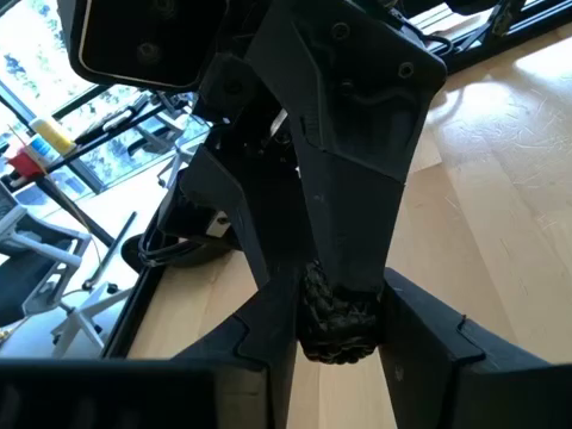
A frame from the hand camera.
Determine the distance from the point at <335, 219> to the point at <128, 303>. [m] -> 0.451m.
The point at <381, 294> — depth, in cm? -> 9.0cm.
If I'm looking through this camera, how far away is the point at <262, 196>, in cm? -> 15.3cm.
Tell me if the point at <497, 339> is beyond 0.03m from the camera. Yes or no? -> Yes.
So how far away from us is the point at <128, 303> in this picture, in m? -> 0.481m.
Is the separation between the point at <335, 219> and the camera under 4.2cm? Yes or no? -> No.
